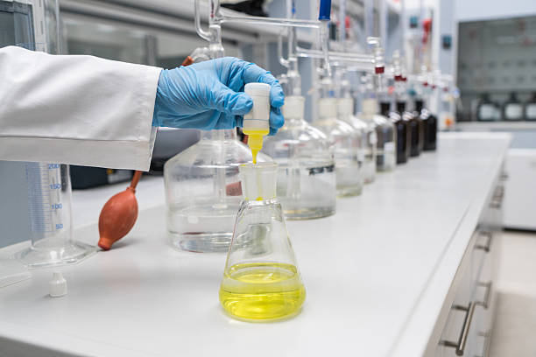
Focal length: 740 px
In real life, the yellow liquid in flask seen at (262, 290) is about 8.2cm long.
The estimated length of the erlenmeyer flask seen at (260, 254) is 15.5cm.
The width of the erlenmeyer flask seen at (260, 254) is 6.7cm.
